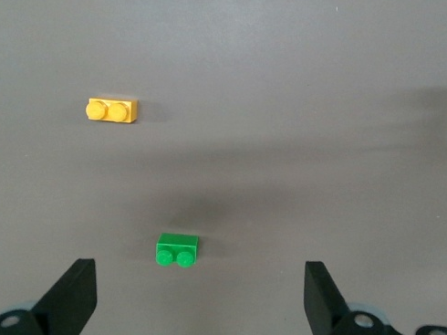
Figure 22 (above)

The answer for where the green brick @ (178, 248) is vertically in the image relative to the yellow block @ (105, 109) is down.
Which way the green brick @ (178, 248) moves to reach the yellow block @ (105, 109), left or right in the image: left.
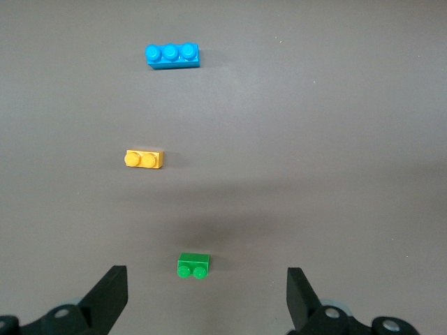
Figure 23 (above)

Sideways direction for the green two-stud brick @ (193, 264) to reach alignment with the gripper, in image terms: right.
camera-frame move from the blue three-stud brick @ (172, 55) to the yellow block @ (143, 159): 61 millimeters left, 184 millimeters down and 31 millimeters forward
